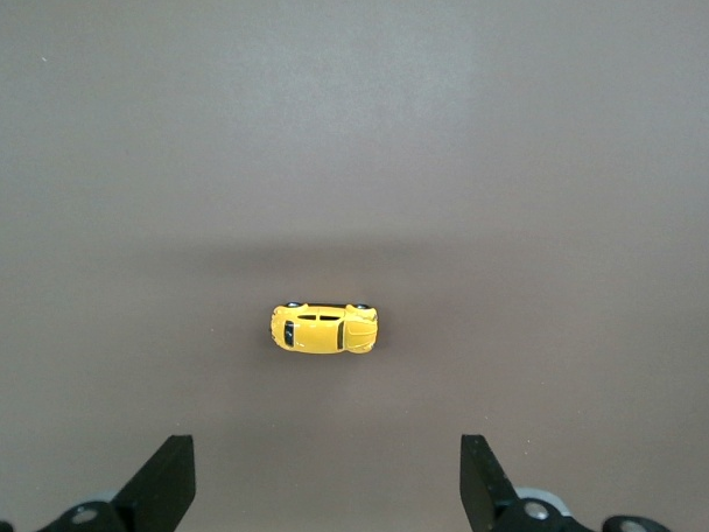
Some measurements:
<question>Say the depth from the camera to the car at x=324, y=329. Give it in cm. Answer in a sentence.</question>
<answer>The distance from the camera to the car at x=324, y=329 is 41.5 cm.</answer>
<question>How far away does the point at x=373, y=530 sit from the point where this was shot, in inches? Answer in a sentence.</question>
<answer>From the lens, the point at x=373, y=530 is about 20.8 in away.</answer>
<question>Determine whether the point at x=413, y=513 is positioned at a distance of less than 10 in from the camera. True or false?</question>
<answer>False</answer>
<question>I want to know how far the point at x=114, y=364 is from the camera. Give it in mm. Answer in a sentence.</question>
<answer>The camera is separated from the point at x=114, y=364 by 463 mm.</answer>
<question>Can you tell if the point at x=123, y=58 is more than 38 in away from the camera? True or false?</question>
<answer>False</answer>
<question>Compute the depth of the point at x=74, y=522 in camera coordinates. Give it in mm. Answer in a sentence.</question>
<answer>Measured from the camera, the point at x=74, y=522 is 101 mm away.</answer>
